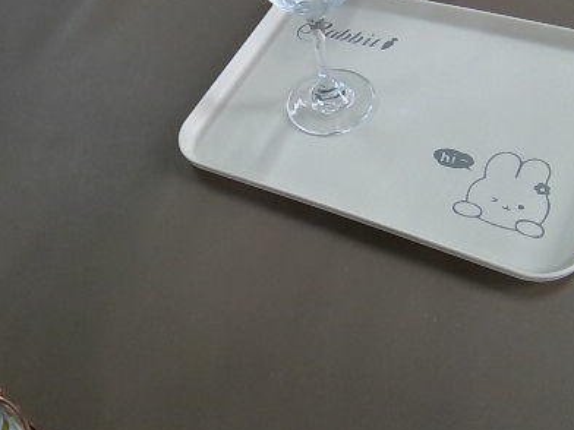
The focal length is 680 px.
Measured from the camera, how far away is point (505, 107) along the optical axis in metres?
0.502

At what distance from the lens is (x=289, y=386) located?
411 mm

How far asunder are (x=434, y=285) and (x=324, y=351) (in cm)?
8.2

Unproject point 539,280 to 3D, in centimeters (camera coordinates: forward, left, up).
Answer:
(41.4, -15.4, -4.0)

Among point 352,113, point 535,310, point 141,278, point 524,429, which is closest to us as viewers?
point 524,429

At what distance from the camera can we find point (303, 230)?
473mm

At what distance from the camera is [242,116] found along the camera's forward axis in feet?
1.783

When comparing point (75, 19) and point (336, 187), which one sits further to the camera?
point (75, 19)

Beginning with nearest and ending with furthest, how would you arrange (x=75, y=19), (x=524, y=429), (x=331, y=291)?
(x=524, y=429)
(x=331, y=291)
(x=75, y=19)

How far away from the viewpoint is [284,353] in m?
0.424

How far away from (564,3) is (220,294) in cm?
36.9

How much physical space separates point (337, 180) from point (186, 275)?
12.7 cm

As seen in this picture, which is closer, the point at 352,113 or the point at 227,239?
the point at 227,239

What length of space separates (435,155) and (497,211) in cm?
6.3

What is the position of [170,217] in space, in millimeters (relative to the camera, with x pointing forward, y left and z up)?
(499, 86, -2)

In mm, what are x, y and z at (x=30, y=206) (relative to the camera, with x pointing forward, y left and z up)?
(528, 201, 6)

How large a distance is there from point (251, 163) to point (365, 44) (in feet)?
0.491

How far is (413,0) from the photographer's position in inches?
22.55

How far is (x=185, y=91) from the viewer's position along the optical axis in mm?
573

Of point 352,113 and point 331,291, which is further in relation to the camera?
point 352,113

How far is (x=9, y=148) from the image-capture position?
569 millimetres

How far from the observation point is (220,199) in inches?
19.69

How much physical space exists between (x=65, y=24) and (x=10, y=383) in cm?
36.7
